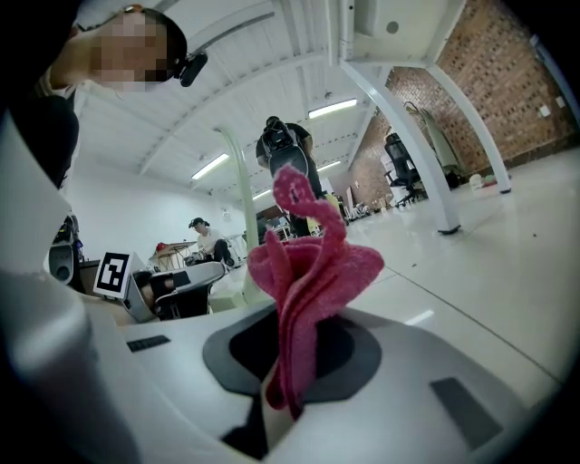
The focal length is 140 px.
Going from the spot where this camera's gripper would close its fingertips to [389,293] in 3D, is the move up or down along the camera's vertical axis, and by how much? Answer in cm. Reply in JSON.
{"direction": "down", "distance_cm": 5.4}

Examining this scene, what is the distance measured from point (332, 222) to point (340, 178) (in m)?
7.57

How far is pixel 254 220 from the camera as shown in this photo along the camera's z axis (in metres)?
0.17

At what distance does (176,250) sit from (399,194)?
17.034 feet

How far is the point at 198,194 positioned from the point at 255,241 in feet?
16.86

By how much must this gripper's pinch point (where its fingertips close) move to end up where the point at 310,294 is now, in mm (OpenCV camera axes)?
(16, -18, -34)

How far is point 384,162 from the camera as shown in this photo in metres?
2.93

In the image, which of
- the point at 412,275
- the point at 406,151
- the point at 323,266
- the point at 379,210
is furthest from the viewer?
the point at 379,210

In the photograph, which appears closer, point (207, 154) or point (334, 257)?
point (334, 257)

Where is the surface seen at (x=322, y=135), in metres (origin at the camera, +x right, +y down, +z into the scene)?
(0.927, -3.144, 3.825)

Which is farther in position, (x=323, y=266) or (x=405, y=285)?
(x=405, y=285)

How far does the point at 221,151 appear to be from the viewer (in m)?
3.08

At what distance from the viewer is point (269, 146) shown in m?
1.21

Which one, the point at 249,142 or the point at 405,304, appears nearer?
the point at 405,304

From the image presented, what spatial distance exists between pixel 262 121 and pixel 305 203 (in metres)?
3.75

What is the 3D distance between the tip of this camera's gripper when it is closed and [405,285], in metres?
0.23

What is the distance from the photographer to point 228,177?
4327 millimetres

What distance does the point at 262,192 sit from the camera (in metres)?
5.88

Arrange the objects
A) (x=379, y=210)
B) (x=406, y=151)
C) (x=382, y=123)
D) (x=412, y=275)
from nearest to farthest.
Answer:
(x=412, y=275), (x=406, y=151), (x=382, y=123), (x=379, y=210)

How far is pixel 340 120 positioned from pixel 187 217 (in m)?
5.30

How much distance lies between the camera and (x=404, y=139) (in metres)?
0.29

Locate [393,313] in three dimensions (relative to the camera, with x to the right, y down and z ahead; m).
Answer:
(0.142, 0.114, 0.150)

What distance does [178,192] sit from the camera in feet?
10.43

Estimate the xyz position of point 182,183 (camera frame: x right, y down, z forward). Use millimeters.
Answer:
(-3436, -1519, 3408)

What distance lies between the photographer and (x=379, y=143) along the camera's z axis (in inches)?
121.41

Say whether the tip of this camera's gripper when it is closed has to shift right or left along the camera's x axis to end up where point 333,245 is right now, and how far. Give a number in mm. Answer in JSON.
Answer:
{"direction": "right", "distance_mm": 29}

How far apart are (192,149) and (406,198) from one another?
14.927ft
